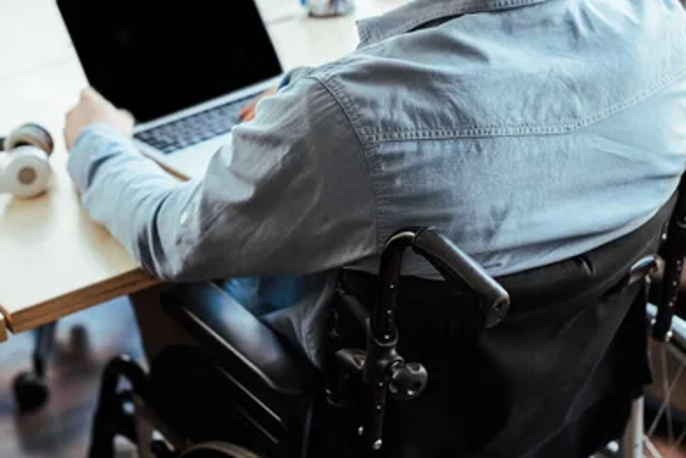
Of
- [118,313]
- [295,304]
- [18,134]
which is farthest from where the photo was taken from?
[118,313]

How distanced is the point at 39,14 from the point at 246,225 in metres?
1.34

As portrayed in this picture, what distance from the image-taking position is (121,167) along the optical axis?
1.68 m

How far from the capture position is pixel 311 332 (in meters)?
1.45

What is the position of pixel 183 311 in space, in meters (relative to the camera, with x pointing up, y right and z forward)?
(-0.09, -0.18, 1.59)

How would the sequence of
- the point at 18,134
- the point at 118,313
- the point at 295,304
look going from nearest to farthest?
the point at 295,304 < the point at 18,134 < the point at 118,313

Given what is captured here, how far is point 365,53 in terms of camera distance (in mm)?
1340

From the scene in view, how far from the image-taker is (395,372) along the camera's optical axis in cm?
132

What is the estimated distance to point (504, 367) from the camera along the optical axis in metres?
1.39

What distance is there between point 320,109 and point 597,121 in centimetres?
29

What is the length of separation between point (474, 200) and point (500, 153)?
0.17 ft

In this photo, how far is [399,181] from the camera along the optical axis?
4.21ft

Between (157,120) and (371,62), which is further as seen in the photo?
(157,120)

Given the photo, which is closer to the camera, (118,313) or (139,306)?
(139,306)

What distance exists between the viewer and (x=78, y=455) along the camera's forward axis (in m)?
2.59

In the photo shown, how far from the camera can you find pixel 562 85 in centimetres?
134

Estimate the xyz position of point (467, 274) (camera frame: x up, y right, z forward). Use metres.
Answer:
(-0.04, 0.11, 1.20)

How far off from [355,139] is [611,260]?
0.30m

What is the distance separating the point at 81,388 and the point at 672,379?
1.16 m

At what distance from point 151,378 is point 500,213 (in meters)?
0.64

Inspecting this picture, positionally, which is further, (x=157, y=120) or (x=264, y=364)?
(x=157, y=120)

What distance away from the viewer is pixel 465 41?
4.35 feet

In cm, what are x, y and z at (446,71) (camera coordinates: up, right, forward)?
(15, 10, 129)
